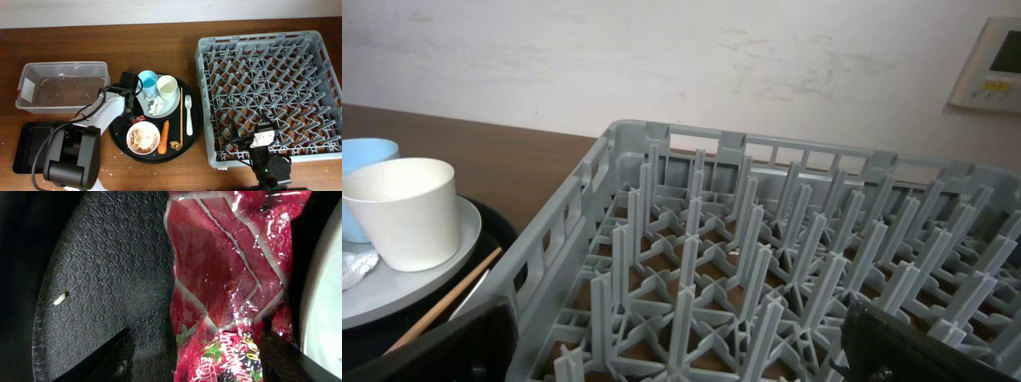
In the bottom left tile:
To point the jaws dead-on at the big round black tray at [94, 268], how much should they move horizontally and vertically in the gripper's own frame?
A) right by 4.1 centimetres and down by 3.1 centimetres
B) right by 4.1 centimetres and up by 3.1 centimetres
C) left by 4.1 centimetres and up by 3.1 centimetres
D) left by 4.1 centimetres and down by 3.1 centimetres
C) left by 4.1 centimetres and up by 3.1 centimetres
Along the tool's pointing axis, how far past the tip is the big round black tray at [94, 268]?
0.8 centimetres
